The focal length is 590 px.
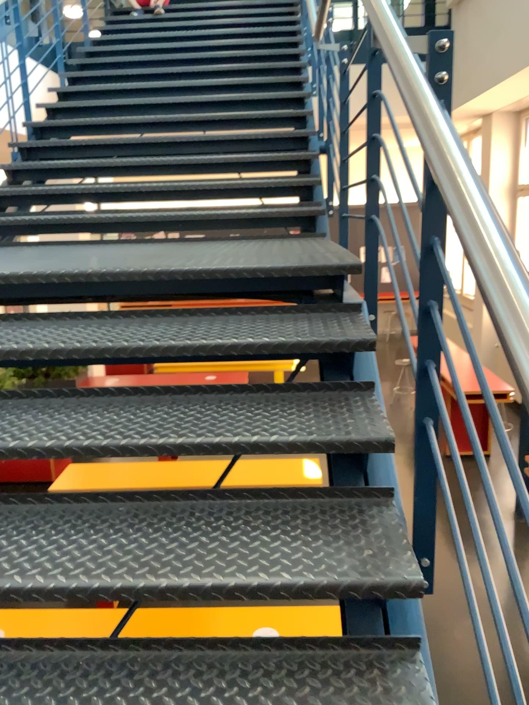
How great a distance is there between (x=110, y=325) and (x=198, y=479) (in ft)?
1.73

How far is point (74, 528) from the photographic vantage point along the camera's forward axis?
1325 mm

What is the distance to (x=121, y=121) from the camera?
4.50 metres

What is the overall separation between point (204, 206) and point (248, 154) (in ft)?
2.42

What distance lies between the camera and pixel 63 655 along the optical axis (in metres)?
1.19

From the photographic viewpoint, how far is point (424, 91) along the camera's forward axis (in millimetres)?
822

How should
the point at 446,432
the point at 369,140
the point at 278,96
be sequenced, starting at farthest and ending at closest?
1. the point at 278,96
2. the point at 369,140
3. the point at 446,432

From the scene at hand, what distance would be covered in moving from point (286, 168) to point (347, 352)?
8.15ft

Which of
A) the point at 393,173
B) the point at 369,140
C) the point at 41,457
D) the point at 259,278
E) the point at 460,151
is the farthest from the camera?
the point at 369,140

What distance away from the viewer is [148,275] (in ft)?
6.28

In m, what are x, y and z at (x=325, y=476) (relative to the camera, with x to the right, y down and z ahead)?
(0.16, 0.34, 1.52)

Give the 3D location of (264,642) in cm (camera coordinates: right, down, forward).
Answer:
(0, 59, 117)

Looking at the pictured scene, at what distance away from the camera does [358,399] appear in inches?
63.3

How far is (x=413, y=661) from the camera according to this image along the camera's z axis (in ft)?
3.68

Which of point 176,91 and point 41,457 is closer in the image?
point 41,457

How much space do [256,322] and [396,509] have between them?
2.25 ft

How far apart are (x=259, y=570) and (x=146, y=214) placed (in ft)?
8.78

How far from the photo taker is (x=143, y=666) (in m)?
1.14

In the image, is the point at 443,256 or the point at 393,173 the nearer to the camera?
the point at 443,256

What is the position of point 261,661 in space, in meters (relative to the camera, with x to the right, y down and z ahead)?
(0.00, 0.61, 1.13)

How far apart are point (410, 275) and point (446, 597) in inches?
126

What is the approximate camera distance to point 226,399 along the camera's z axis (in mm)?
1619
